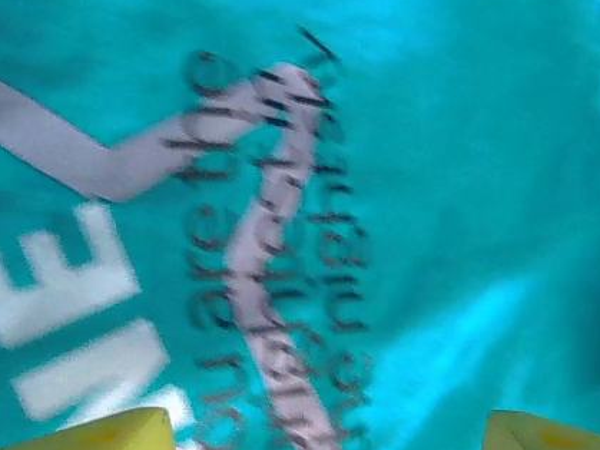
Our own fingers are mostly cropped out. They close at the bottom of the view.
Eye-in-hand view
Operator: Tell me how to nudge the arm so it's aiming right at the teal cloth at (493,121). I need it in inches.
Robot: Right by 2.8 in; up by 0.3 in
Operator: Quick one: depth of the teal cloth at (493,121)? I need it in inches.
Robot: 9.5 in
